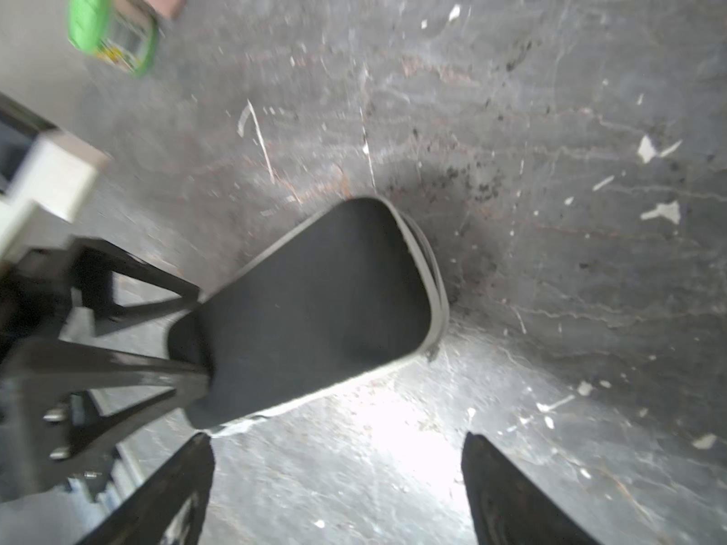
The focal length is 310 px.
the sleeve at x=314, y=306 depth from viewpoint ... 14.0 cm
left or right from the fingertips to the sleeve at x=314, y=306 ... left
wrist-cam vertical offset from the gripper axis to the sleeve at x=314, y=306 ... up by 1.3 cm
